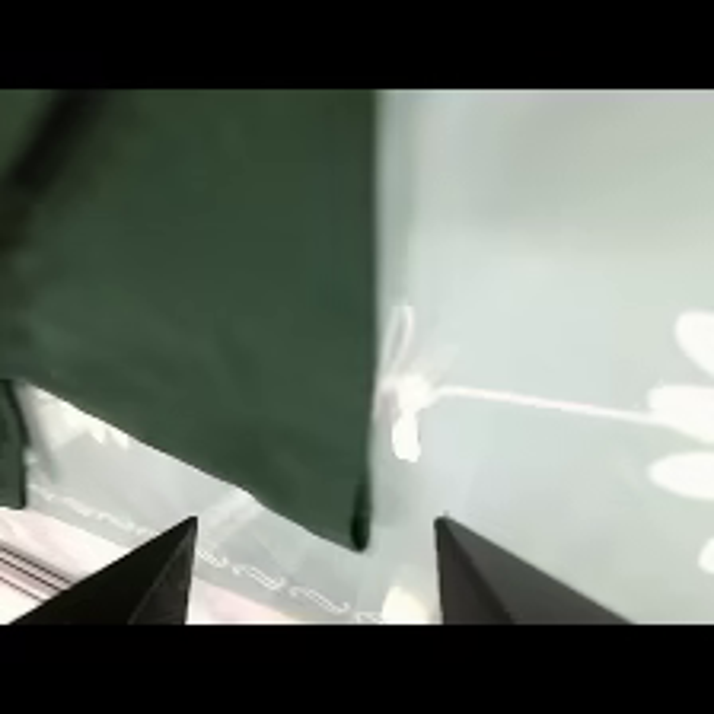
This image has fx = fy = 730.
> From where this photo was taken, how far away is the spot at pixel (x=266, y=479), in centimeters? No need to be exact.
32 centimeters
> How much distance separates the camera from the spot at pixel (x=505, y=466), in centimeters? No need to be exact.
24 centimeters
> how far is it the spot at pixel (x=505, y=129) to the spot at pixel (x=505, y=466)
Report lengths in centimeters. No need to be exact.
11 centimeters
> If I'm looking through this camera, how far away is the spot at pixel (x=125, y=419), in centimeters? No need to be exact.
36 centimeters
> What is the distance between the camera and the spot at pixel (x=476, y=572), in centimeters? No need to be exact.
16 centimeters
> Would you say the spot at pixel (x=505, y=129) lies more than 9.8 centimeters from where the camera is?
Yep
